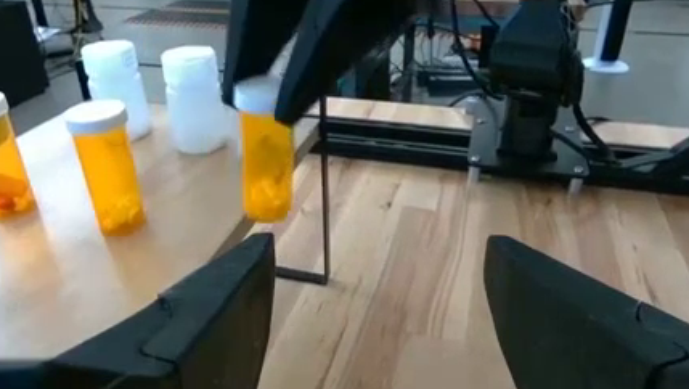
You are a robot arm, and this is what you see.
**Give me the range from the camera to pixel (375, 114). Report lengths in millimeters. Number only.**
730

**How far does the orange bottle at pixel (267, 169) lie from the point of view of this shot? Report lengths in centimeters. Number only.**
23.8

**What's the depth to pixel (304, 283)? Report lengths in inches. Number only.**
17.4

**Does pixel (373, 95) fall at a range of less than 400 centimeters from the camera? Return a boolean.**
True

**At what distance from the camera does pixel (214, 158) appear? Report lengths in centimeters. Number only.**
32.1

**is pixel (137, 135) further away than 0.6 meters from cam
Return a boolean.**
False

